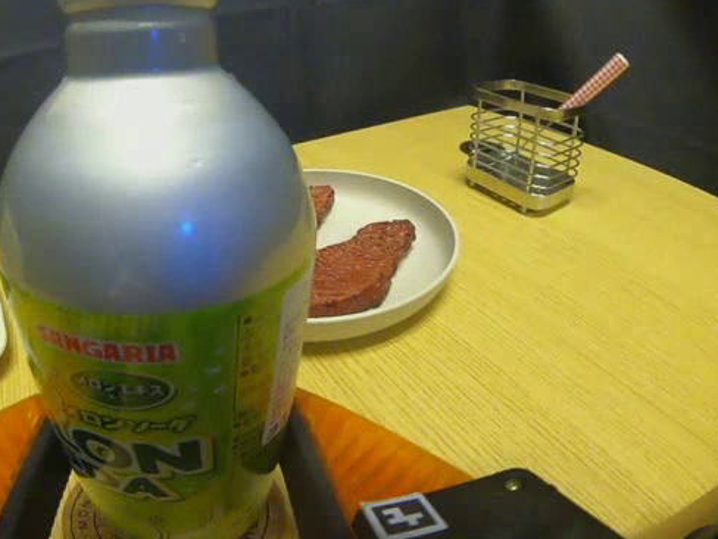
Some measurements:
**Question:** Depth estimate for the silver bottle at pixel (153, 245), please. I need it in centimeters. Number only.
**Answer:** 6.6

**Question:** How far from the camera would you say pixel (177, 24) is (centimeters)? Number only.
**Answer:** 6.6

**Question:** Is distance camera to the white plate at pixel (430, 254) smaller than 71 centimeters?
**Answer:** yes

**Question:** In three-dimensional space, how far apart are the white plate at pixel (430, 254) and pixel (512, 205) (centimeters)? Number only.
**Answer:** 13.9

**Question:** closer to camera: pixel (512, 205) or pixel (186, 320)?
**Answer:** pixel (186, 320)

